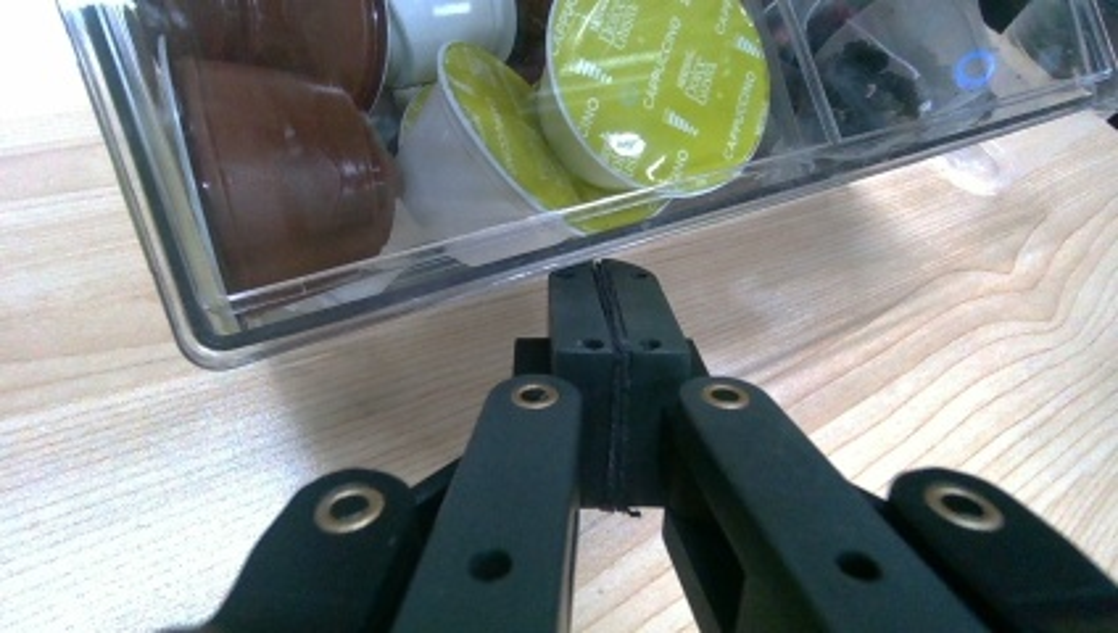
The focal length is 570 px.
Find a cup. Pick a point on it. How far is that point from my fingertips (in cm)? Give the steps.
Where the fingertips would meet: at (584, 292), depth: about 10.8 cm
Cup: at (296, 178), depth: about 9.5 cm
Ahead = object depth - fingertip depth = 9.5 - 10.8 = -1.3 cm
Right of the fingertips: about -4.9 cm
Down from the fingertips: about -1.9 cm
Total distance = sqrt(ahead^2 + right^2 + down^2) = sqrt((-1.3)^2 + (-4.9)^2 + (-1.9)^2) = 5.4 cm
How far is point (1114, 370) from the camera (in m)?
0.236
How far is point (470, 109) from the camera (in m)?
0.110
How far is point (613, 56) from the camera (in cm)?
11.5
